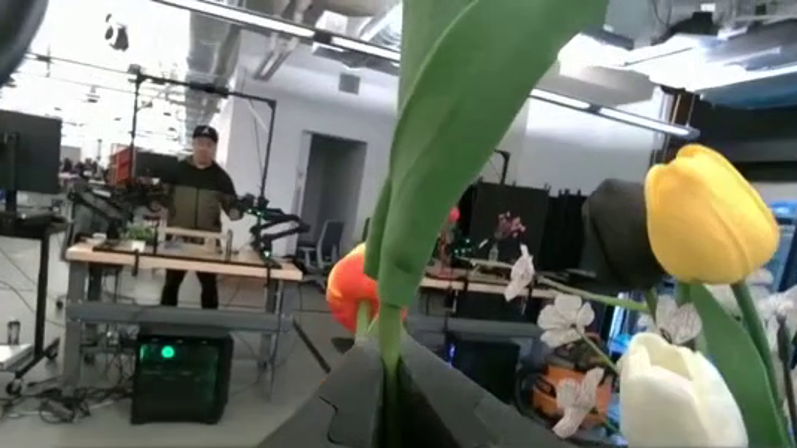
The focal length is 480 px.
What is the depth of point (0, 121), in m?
2.426
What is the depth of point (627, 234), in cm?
18.1
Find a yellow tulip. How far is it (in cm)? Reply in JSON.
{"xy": [711, 222], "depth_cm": 15.0}
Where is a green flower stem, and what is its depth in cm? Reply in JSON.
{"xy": [741, 290], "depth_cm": 16.2}
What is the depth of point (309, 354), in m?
3.925
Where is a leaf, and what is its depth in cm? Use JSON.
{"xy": [732, 349], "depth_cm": 16.3}
